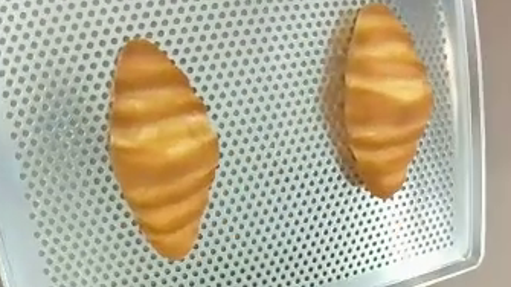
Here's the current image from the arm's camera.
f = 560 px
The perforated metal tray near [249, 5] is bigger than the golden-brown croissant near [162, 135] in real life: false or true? true
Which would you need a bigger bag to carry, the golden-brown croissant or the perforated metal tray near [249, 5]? the perforated metal tray
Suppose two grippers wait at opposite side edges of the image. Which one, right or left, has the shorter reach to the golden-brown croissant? left
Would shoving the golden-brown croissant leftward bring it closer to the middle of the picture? no
